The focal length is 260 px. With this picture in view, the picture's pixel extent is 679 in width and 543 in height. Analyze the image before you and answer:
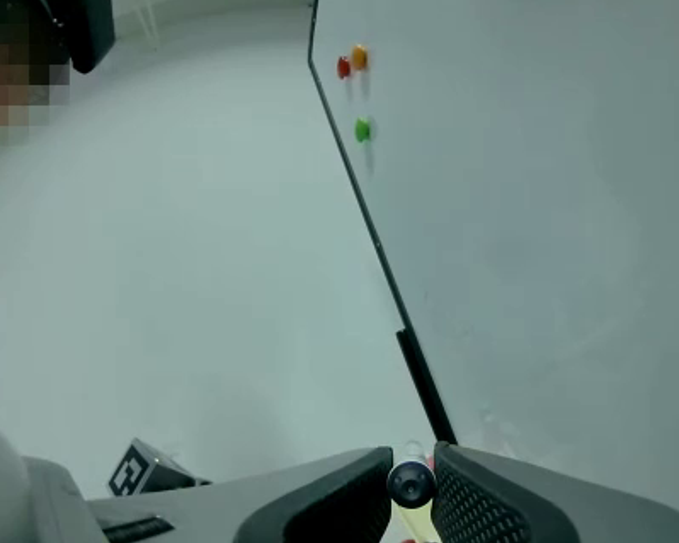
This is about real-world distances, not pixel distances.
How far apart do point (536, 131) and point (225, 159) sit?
783mm

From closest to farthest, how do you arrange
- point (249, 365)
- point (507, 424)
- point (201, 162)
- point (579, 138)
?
point (579, 138), point (507, 424), point (249, 365), point (201, 162)

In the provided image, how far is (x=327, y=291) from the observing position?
523 mm

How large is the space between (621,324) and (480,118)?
0.427ft

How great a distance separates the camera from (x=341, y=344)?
1.597 ft

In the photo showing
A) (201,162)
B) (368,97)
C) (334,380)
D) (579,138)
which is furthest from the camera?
(201,162)

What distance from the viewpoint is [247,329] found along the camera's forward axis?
566mm

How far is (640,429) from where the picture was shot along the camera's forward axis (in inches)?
1.90

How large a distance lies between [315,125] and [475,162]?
0.602 m

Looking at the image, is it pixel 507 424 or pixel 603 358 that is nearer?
pixel 603 358

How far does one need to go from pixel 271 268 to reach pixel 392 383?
1.141ft

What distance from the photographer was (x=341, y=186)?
22.24 inches

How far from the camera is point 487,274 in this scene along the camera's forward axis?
14.6cm

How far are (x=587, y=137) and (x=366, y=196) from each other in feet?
0.936

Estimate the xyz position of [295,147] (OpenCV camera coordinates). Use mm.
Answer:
(-118, -306, 640)

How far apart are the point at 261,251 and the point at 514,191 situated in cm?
54.7

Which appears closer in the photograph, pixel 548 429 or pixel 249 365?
pixel 548 429

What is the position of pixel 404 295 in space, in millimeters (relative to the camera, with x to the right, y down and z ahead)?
(76, 28, 299)

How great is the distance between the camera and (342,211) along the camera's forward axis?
544mm

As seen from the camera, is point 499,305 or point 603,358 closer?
point 603,358

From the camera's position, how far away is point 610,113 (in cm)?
5.5

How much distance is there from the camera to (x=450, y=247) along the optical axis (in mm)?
183

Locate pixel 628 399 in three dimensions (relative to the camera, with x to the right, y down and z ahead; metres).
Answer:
(0.123, 0.053, 0.057)
